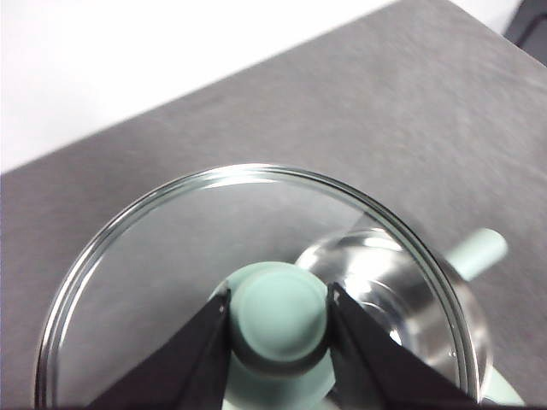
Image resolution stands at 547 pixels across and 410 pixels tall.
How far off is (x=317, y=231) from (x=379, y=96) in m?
0.499

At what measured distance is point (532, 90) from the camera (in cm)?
67.0

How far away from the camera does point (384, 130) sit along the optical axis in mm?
584

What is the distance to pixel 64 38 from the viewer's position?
15.90 inches

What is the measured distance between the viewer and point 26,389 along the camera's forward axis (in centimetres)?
36.2

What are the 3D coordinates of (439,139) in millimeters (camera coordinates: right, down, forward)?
(241, -99, 587)

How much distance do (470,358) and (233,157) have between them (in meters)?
0.419

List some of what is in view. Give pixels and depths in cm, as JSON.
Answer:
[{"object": "lid", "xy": [257, 282], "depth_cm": 11.1}]

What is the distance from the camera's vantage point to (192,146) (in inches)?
20.70

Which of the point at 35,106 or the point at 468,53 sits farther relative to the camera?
the point at 468,53

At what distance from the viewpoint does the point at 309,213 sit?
0.182 meters

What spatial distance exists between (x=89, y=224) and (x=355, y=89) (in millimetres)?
434

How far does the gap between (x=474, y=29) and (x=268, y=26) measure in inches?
16.62

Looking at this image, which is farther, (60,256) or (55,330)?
(60,256)

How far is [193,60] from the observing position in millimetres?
542

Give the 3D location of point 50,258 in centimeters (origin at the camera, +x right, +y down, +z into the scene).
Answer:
(-25.1, 5.8, 42.8)

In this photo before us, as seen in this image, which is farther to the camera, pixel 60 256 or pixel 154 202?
pixel 60 256

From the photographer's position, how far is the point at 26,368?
37.1cm
